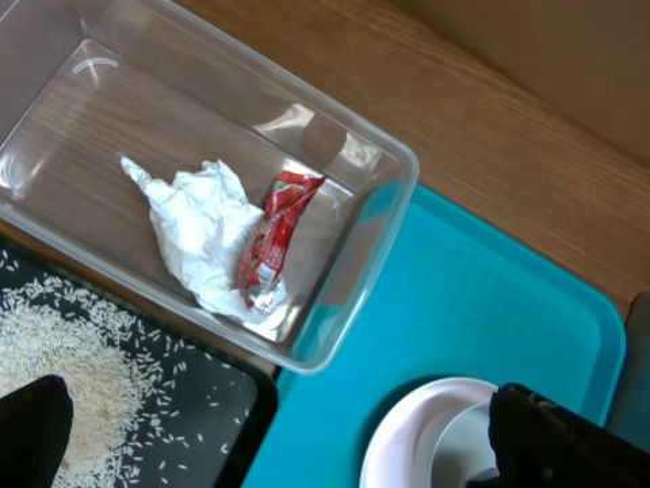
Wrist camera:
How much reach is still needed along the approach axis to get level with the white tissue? 9.8 inches.
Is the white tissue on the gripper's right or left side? Left.
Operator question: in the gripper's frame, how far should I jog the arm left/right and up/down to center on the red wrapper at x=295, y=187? Right: 0.4 inches, then down: 2.1 inches.
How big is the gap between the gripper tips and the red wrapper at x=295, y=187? 12.1 inches.
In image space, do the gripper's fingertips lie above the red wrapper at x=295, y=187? No.
